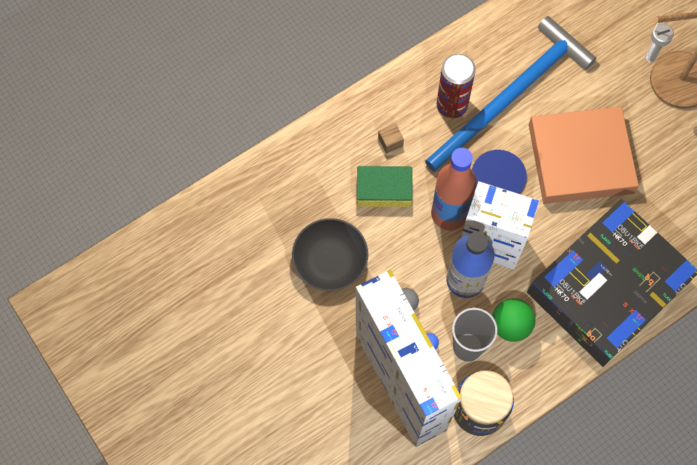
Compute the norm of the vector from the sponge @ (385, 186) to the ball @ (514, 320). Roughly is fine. 1 ft
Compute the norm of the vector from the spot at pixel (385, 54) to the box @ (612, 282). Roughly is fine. 4 ft
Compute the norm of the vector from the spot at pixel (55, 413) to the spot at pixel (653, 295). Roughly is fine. 5 ft
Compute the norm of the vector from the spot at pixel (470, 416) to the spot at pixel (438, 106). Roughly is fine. 2 ft
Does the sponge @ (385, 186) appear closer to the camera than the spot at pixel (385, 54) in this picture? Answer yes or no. yes
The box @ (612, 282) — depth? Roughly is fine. 6 ft
